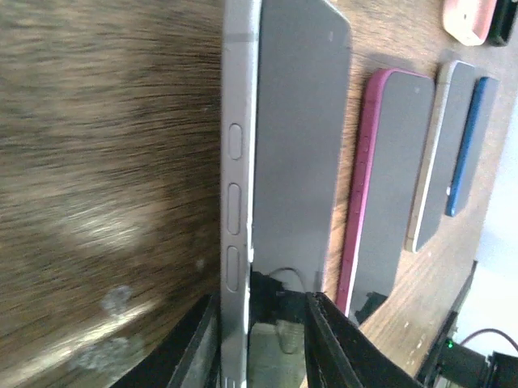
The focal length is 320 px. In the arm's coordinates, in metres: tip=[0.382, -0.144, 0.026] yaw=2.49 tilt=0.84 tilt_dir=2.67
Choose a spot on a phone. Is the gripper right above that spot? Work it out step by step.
Phone: at (456, 78)
Spot straight below the gripper: (264, 312)
Offset right in the image ≈ 0.207 m
Offset up in the image ≈ 0.073 m
Image right, in the arm's axes = (cos(yaw), sin(yaw)) = (cos(2.49), sin(2.49)) = (-0.795, 0.606)
Image up, in the arm's axes = (-sin(yaw), cos(yaw)) = (-0.606, -0.795)
Move = offset right · image right + offset up · image up = 0.207 · (-0.795, 0.606) + 0.073 · (-0.606, -0.795) = (-0.209, 0.067) m
Target = tip + move = (0.382, -0.144) + (-0.209, 0.067) = (0.173, -0.077) m
Distance to move = √((-0.209)² + 0.067²) = 0.219 m
Lined up (within 0.02 m)? 0.219 ≥ 0.02, so no
